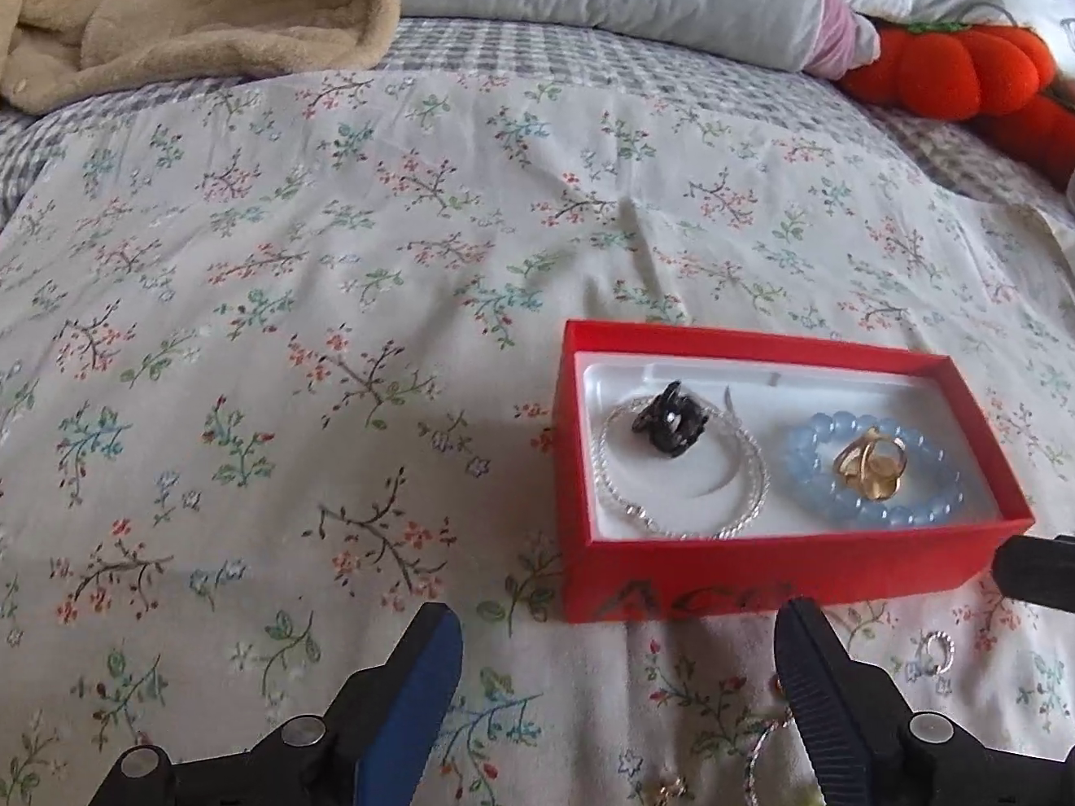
If you moved each item into the custom-cut foam slot meant for the other, which would drop in easily, the dark charm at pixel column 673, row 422 or the orange pumpkin plush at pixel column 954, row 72?
the dark charm
After a left-right flip of the picture, where would the dark charm sit relative to the orange pumpkin plush: left or right?
right
If you moved each item into the custom-cut foam slot meant for the other, which would drop in easily, the orange pumpkin plush or the dark charm?
the dark charm
In pixel coordinates with the origin at the top-left and y increasing downward, which has the larger y value: the orange pumpkin plush or the dark charm?
the dark charm
Does the dark charm miss out on being the more distant of it and the orange pumpkin plush from the lens?
yes
A mislabeled point sits on the dark charm although it was supposed to mark the orange pumpkin plush. Is the mistake an offset to the right or left?
left
